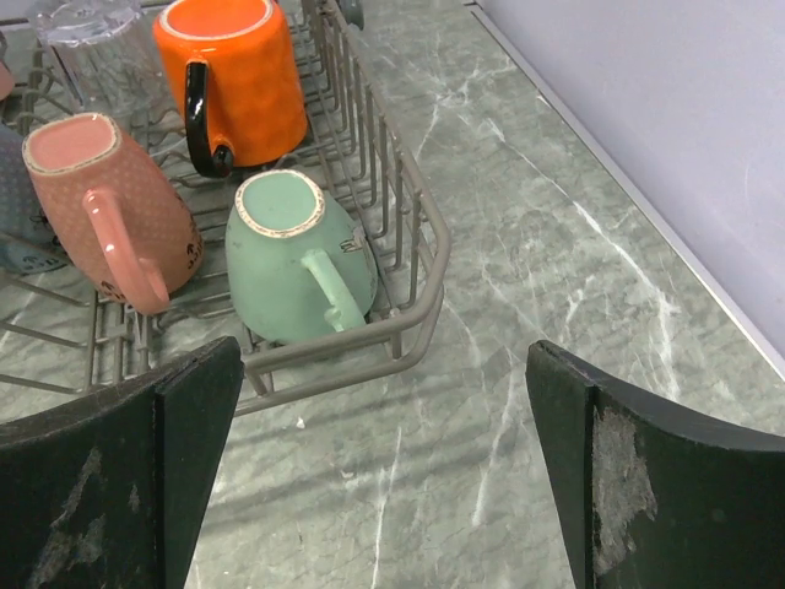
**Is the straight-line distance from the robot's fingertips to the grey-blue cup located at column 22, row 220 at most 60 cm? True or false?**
True.

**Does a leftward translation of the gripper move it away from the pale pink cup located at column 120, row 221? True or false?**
False.

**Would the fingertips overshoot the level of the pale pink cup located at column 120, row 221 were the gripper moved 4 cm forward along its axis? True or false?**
False.

